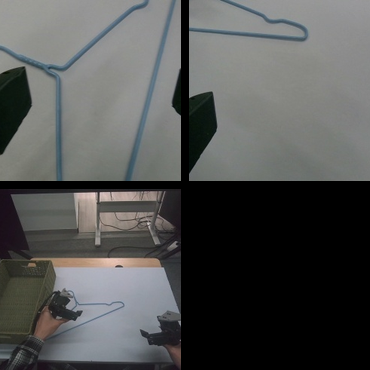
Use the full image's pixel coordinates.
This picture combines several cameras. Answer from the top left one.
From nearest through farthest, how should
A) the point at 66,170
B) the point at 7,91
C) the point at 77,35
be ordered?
the point at 7,91 < the point at 66,170 < the point at 77,35

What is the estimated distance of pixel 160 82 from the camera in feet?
0.59

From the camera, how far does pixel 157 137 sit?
16.0cm

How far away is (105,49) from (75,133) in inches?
3.97

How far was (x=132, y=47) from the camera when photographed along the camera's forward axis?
19.3cm

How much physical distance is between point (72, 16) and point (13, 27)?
0.07m

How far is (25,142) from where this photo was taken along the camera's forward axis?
15.2 cm

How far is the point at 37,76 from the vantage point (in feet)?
0.58

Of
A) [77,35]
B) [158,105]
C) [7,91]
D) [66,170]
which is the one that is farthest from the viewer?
[77,35]

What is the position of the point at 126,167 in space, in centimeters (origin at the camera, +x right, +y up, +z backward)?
(3.3, -7.0, -14.9)

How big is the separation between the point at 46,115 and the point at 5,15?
0.14m

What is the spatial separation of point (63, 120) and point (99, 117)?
3.5 cm

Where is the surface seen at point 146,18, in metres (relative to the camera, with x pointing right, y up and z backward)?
(0.071, 0.093, -0.208)

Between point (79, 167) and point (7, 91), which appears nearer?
point (7, 91)

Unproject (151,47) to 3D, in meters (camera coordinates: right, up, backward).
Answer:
(0.073, 0.052, -0.194)

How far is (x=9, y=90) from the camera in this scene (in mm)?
76

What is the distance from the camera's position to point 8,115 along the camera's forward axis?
0.245 ft

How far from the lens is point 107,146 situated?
0.15 metres

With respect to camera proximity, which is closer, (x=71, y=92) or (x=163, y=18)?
(x=71, y=92)

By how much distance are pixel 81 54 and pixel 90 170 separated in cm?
12.0

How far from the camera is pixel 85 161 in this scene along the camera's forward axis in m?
0.15

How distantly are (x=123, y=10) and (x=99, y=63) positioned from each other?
83mm
